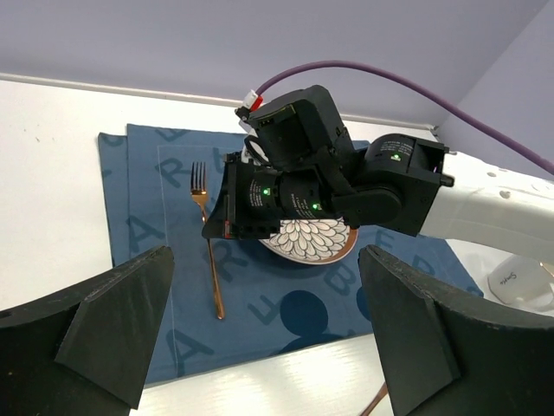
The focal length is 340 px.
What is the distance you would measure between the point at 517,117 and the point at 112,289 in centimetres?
96.7

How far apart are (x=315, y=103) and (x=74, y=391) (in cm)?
23.5

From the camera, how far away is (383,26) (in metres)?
0.684

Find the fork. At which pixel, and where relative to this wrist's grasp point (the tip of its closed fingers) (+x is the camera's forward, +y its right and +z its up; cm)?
(216, 295), offset (29.4, -7.6, -9.2)

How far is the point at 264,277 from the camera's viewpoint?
48.5 centimetres

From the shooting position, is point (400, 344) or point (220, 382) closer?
point (400, 344)

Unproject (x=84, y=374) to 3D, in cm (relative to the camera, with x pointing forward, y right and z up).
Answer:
(8.3, -4.8, -4.0)

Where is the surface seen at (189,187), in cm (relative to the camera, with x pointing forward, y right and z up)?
(53.7, -14.3, 4.0)

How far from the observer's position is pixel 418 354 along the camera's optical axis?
0.294ft

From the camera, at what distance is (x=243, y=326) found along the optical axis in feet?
1.418

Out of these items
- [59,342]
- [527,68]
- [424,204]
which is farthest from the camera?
[527,68]

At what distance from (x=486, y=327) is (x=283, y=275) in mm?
444

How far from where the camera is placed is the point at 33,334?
0.217 ft

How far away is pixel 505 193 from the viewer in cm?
25.6

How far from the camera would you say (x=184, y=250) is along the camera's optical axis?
1.540 feet

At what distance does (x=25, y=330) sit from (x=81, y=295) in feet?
0.083

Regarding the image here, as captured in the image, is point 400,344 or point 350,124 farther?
point 350,124

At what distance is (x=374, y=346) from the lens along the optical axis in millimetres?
479
